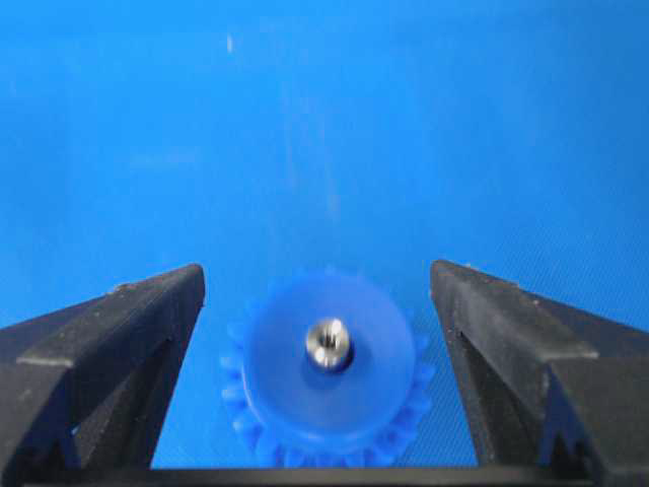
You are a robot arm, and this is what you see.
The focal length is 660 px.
Q1. How far does the camera sit from the point at (616, 85), in cm?
A1. 28.2 cm

Q2. Tell me the distance from the viewpoint to the point at (25, 106). Answer in cm.
A2. 26.6 cm

Q3. What's the spatial distance between the point at (161, 354) and the point at (31, 453), in cm?
A3. 5.0 cm

Q4. Which sits in front relative to the camera, the point at (591, 79) or the point at (31, 453)?
A4. the point at (31, 453)

Q5. The point at (548, 391): less than 15 cm from camera?
A5. yes

Q6. Say whether the point at (174, 407) sits closer to the lens than the point at (161, 354) does.
A6. no

Q7. Determine the distance from the point at (616, 85) to the point at (548, 391). Answer in cm.
A7. 22.6 cm

